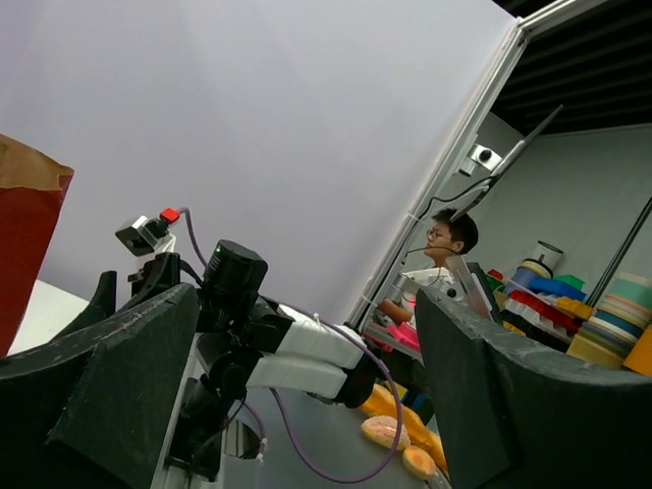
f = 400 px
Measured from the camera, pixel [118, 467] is 9.5 cm away.
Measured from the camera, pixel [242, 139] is 81.3 cm away.
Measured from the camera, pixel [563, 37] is 284.7 cm away.
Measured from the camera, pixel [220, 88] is 78.8 cm away.
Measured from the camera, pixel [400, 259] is 87.6 cm away.
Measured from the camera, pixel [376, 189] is 87.9 cm away.
